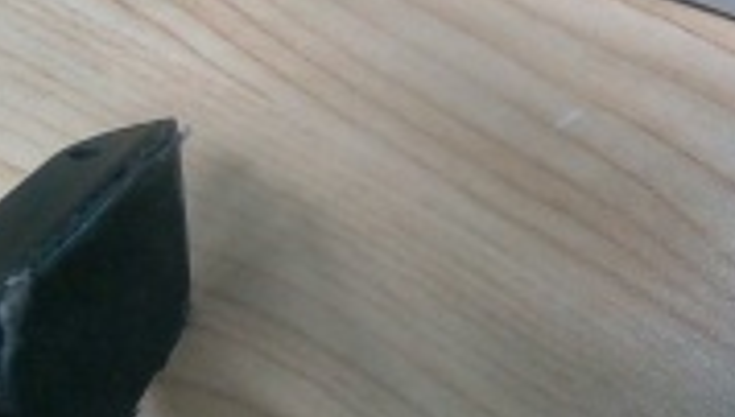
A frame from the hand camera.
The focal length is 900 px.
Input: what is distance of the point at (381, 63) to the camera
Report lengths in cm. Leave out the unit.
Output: 11.7
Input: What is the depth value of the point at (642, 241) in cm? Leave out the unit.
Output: 10.5
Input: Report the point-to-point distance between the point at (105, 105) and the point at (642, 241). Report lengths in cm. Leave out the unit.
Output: 6.9
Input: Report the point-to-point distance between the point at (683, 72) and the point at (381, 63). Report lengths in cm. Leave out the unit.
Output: 3.9
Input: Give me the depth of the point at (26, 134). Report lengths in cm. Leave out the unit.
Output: 11.7
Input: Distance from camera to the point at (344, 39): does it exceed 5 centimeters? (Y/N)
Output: Y.
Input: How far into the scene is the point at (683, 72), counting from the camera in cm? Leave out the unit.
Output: 11.2
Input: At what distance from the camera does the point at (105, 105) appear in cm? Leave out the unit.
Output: 11.8
